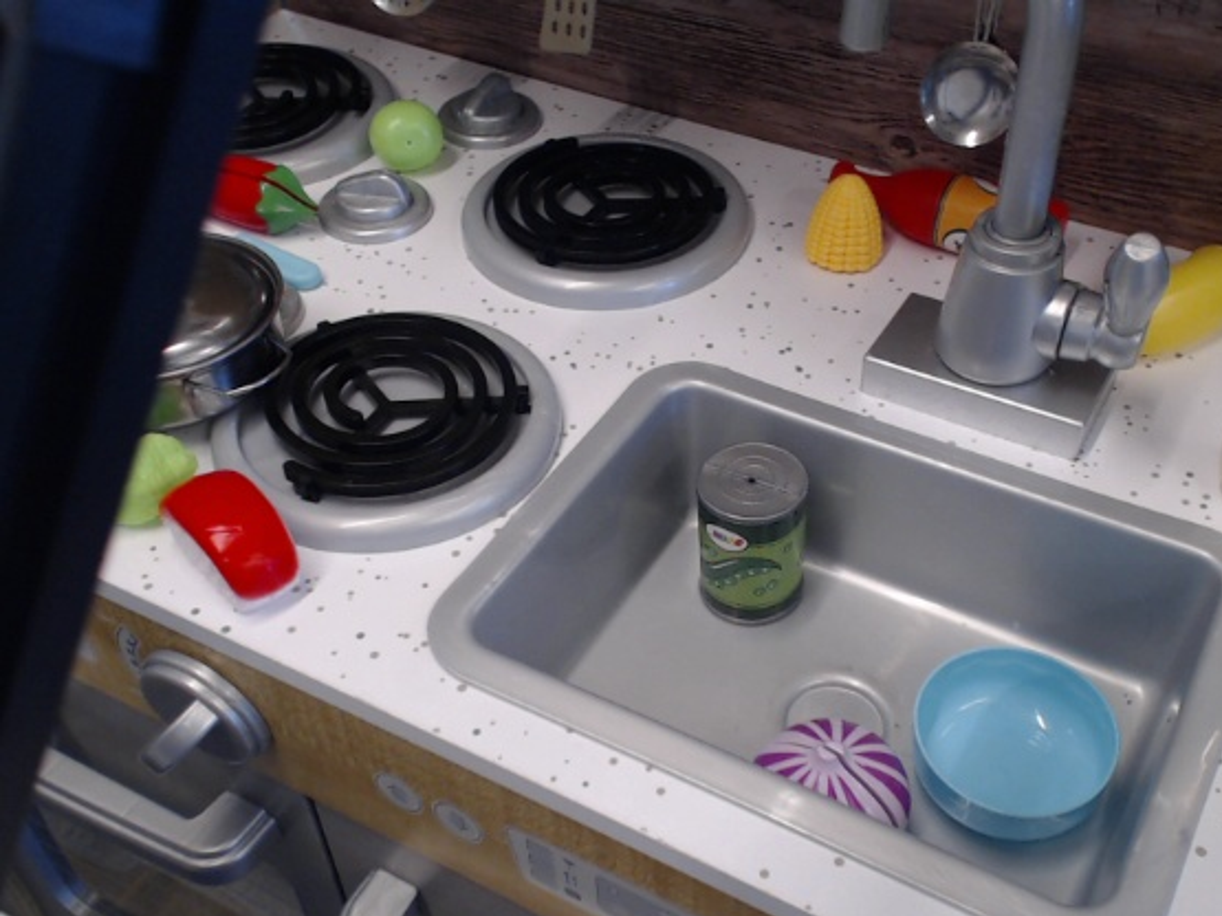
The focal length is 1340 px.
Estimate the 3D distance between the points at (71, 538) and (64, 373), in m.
0.020
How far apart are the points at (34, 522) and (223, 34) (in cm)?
5.2
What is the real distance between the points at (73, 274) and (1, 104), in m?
0.017
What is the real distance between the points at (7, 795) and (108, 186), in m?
0.076
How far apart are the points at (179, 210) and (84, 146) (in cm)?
1.0
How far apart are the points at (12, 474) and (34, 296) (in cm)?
1.9
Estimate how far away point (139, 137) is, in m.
0.115
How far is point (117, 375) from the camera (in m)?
0.128
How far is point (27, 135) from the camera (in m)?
0.110
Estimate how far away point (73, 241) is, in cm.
11.8
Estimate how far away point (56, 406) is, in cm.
12.6
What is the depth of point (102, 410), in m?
0.130
